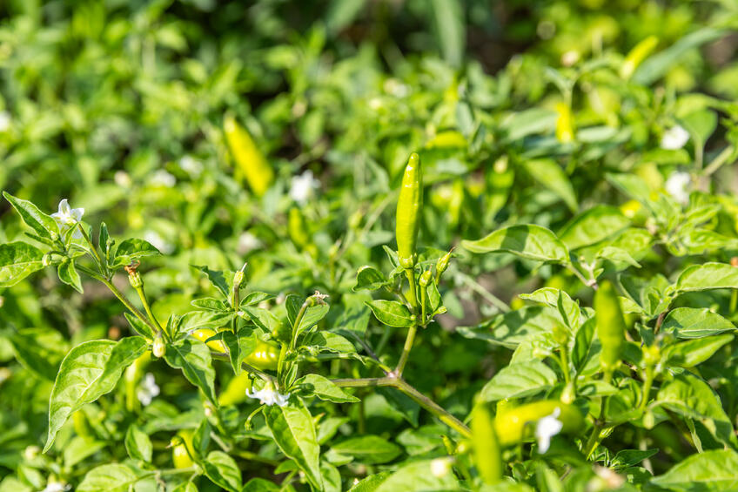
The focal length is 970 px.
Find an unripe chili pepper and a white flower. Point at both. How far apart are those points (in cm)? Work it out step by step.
Unripe chili pepper: pixel (409, 212), depth ≈ 36.2 cm
White flower: pixel (547, 429), depth ≈ 31.5 cm
Difference in the image plane ≈ 8.4 cm
Depth difference = 36.2 - 31.5 = 4.7 cm
Straight-line distance = √(difference in the image plane² + depth difference²) = √(8.4² + 4.7²) = 9.6 cm
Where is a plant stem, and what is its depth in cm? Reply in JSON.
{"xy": [412, 395], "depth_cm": 37.1}
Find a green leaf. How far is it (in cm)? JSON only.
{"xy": [522, 243], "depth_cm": 40.0}
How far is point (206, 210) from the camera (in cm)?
53.0
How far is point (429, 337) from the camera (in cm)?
47.8
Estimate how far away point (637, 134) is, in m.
0.515
